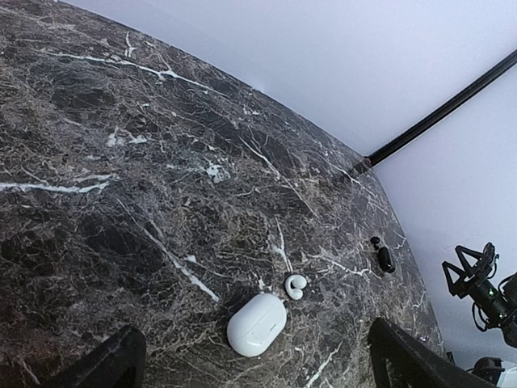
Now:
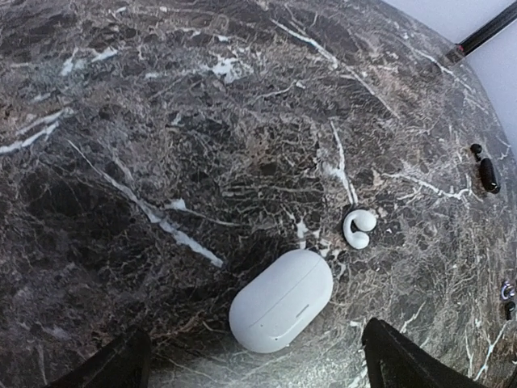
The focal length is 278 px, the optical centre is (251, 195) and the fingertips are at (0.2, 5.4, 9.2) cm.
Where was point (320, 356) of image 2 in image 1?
[279, 368]
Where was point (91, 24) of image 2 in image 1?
[126, 110]
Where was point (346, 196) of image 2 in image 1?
[286, 266]
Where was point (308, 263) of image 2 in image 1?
[272, 300]
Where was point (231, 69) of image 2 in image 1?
[217, 172]
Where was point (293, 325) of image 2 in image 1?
[268, 336]
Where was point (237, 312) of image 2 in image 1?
[234, 326]
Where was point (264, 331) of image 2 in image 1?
[253, 337]
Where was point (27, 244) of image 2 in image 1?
[84, 268]
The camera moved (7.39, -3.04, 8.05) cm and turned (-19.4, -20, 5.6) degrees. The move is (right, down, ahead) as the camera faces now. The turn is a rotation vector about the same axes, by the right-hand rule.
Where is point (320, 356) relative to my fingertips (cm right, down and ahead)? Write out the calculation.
Match in image 1: (279, 368)
Lens distortion: too large to triangulate
Estimated depth: about 15.4 cm
Right of the camera: about 4.4 cm
Down from the camera: about 10.3 cm
Offset = (right, down, depth) - fingertips = (4.4, 10.3, 15.4) - (0.2, 5.4, 9.2) = (4.2, 4.9, 6.2) cm
Would closing now pinch that exact spot? no
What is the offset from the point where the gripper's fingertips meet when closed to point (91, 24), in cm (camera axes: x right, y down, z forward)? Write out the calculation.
Match in image 1: (126, 110)
Lens distortion: too large to triangulate
Estimated depth: about 16.5 cm
Right of the camera: about -12.7 cm
Down from the camera: about -13.5 cm
Offset = (right, down, depth) - fingertips = (-12.7, -13.5, 16.5) - (0.2, 5.4, 9.2) = (-12.9, -18.9, 7.3) cm
Would closing now pinch that exact spot? no
